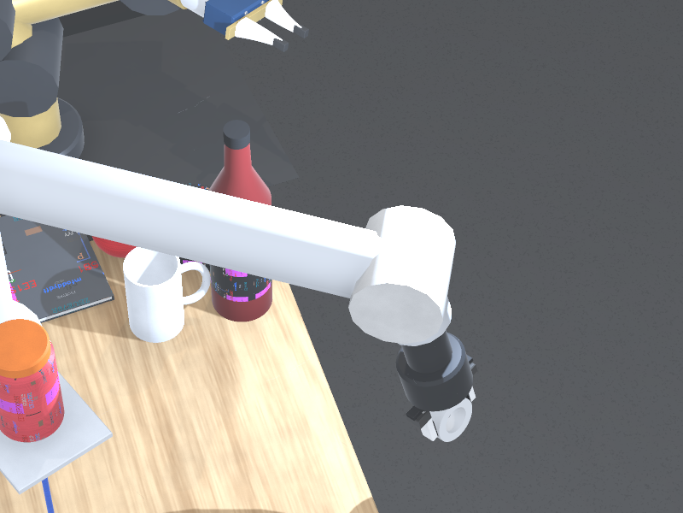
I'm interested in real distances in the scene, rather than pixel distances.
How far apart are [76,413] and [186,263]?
412 mm

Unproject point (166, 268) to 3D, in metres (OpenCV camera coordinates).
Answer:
(-0.212, 0.015, 2.151)

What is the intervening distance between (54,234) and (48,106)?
0.163 metres

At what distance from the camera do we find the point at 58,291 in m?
2.198

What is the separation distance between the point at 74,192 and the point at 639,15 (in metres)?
2.320

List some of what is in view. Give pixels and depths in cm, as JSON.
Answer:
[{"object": "mug", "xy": [158, 293], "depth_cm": 209.2}]

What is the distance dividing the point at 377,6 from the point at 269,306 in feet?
5.730

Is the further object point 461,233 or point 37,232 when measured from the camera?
point 461,233

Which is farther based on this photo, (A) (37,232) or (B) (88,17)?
(B) (88,17)

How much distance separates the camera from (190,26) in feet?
8.288

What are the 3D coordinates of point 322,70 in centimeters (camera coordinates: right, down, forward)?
(-4.0, -38.8, 369.7)

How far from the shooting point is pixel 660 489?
305.1 cm

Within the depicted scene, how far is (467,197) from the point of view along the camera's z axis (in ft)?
11.403

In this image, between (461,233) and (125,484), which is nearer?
(125,484)

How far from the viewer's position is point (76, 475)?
2037mm

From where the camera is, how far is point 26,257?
2232 mm

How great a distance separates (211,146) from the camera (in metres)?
2.376

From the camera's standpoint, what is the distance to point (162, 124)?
2401 millimetres
